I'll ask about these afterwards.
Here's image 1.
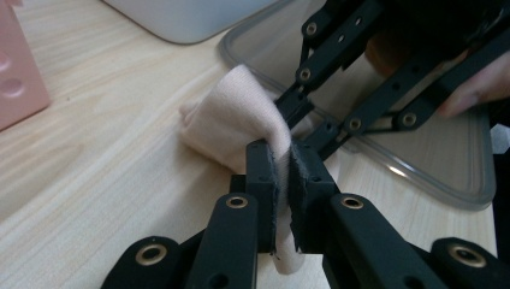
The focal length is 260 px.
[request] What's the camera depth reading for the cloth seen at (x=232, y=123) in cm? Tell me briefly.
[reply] It's about 10.0 cm away.
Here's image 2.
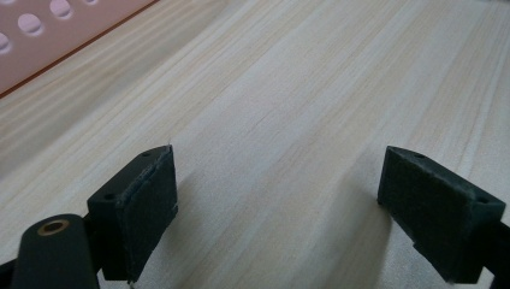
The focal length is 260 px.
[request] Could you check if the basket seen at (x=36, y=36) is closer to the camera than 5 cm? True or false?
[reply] false
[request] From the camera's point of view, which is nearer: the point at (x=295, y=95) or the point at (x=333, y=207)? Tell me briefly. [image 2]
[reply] The point at (x=333, y=207), by the look of it.
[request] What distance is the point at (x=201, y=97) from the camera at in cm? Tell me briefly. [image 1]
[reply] It's about 17.9 cm away.
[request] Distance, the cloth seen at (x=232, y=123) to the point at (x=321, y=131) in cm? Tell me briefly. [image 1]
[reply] Roughly 4.9 cm in a straight line.
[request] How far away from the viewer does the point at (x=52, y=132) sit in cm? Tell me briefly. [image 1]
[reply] About 13.6 cm from the camera.
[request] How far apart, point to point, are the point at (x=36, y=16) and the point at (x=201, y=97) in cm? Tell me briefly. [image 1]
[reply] They're about 13.1 cm apart.
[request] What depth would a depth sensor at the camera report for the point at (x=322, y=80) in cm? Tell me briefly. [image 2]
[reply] Close to 13.3 cm.
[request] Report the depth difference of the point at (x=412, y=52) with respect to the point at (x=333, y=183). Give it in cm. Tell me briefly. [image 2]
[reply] 3.5 cm more distance.
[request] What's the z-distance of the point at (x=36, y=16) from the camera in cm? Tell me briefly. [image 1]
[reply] About 18.3 cm.
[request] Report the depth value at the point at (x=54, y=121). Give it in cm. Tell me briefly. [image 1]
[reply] 14.0 cm.
